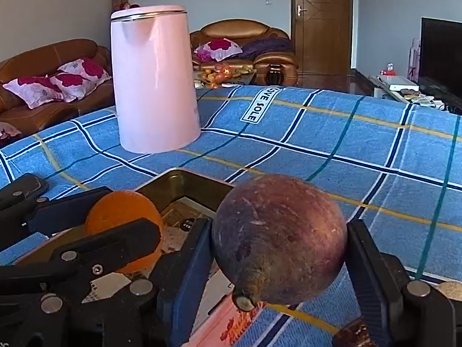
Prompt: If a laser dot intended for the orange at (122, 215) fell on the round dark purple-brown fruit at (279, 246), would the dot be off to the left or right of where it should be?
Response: right

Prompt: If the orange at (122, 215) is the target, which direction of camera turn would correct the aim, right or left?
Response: left

